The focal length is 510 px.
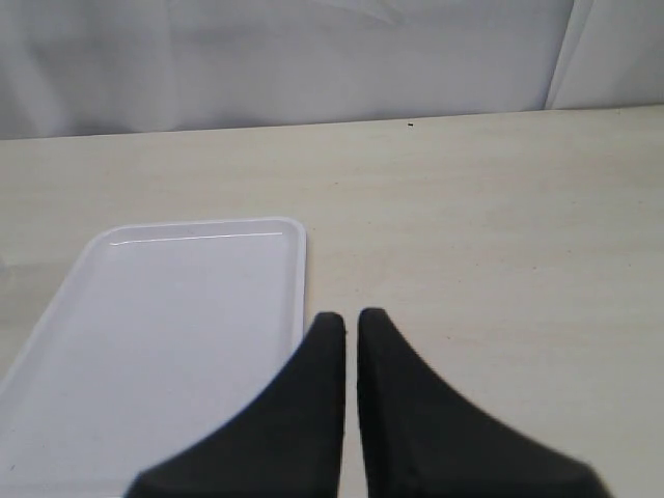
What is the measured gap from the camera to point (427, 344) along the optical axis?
0.364 m

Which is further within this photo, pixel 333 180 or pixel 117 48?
pixel 117 48

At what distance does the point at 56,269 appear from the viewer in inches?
18.01

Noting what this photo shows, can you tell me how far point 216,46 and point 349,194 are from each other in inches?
10.23

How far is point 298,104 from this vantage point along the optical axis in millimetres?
672

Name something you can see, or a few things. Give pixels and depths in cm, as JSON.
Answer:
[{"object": "tray", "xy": [176, 311], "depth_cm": 40.7}]

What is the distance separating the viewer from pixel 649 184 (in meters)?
0.520

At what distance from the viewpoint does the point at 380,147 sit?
2.033 feet

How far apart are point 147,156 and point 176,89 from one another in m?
0.098

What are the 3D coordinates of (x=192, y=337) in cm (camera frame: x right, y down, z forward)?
(-10.3, 8.0, 38.4)

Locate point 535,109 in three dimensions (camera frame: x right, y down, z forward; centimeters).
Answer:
(26.9, -15.9, 67.6)

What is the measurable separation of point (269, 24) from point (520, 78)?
0.319m

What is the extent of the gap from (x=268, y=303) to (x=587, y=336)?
23.6cm

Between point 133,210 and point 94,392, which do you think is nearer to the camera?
point 94,392

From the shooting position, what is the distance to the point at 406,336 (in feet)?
1.218

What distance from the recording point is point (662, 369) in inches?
13.32

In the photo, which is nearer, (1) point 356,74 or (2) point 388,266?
(2) point 388,266

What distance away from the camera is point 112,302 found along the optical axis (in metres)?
0.419
